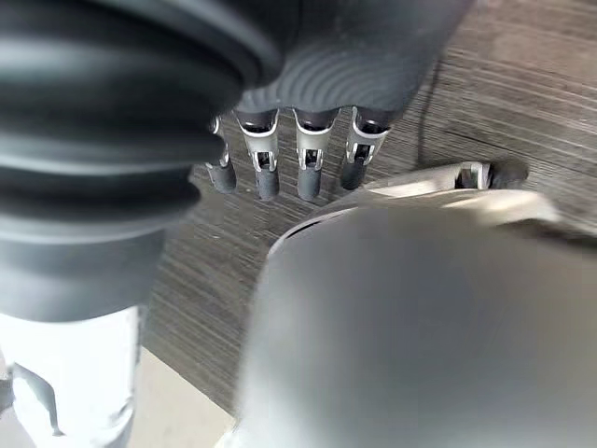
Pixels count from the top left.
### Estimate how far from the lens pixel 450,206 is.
Roughly 166 millimetres from the viewpoint.

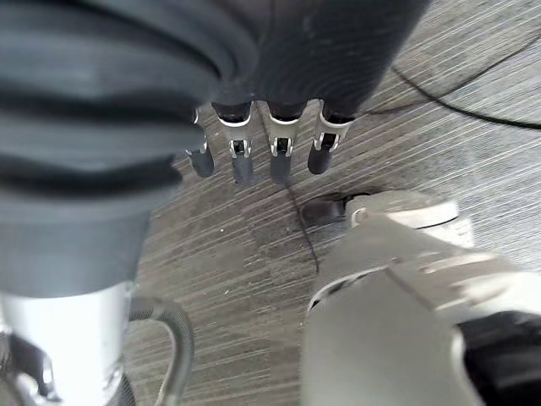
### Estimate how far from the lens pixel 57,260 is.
Roughly 55 millimetres from the viewpoint.

